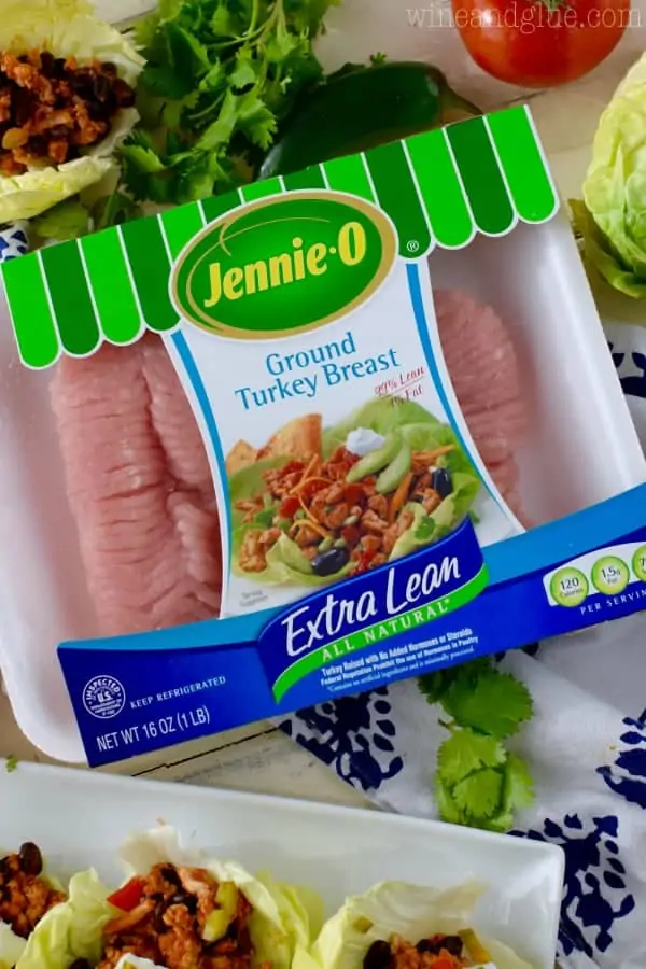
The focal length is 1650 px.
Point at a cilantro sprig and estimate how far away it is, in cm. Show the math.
Location: (480, 744)
Edges: (474, 660), (487, 828)
Apparent size = √((487 - 474)² + (828 - 660)²) = 169 px
True size ≈ 5.6 cm
Depth = focal length × true size / apparent size = 1650 × 5.6 / 169 = 54.7 cm
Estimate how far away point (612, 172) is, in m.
0.53
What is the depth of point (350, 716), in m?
0.56
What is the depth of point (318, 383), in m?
0.52
